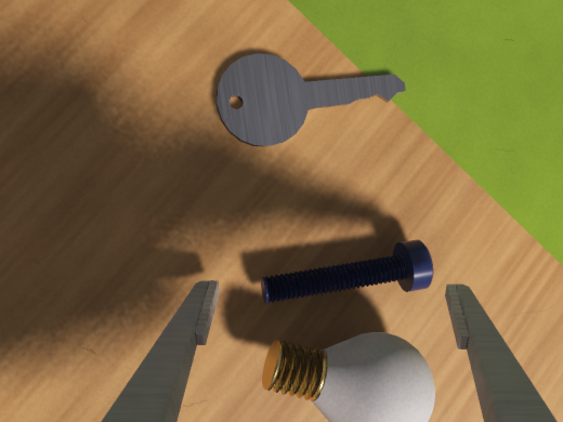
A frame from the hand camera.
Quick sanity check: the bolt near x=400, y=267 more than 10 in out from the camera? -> No
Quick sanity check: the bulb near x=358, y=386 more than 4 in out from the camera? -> Yes
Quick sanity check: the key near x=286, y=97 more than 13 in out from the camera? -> No
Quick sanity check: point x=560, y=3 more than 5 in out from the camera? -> Yes
